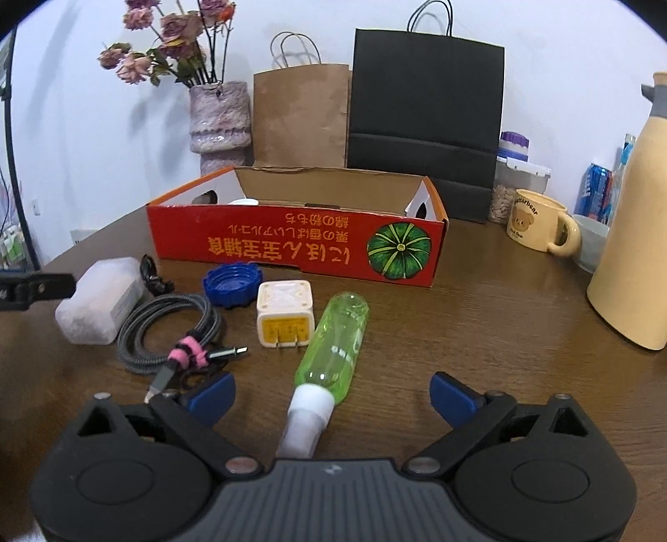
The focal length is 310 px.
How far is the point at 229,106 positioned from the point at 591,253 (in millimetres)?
684

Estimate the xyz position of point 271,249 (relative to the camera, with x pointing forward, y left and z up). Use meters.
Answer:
(0.306, 0.065, 0.052)

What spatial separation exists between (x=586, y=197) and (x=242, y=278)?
0.675m

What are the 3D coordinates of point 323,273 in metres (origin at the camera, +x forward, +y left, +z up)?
(0.312, 0.012, 0.028)

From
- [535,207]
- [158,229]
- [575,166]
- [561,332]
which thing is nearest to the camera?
[561,332]

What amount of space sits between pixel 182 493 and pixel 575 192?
0.773 metres

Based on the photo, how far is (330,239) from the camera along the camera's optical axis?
0.288 metres

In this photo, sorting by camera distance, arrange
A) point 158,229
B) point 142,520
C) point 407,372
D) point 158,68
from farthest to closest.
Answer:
point 158,68
point 158,229
point 407,372
point 142,520

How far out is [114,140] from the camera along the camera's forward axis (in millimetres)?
688

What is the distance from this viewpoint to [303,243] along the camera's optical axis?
0.296 metres

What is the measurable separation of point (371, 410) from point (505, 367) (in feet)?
0.374

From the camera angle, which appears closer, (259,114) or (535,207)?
(535,207)

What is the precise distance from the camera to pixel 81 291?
8.34 inches

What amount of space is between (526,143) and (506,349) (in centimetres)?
40.8

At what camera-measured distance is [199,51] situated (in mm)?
400

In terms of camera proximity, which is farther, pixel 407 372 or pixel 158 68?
pixel 158 68

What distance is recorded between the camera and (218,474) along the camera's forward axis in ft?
0.177

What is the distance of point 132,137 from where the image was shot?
674 millimetres

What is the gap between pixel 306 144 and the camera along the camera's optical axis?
1.759ft

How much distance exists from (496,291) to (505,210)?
268 mm

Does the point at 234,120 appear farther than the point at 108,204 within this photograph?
No

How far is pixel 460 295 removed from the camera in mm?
291

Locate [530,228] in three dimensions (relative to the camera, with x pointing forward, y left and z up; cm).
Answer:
(40.1, -30.2, 11.1)
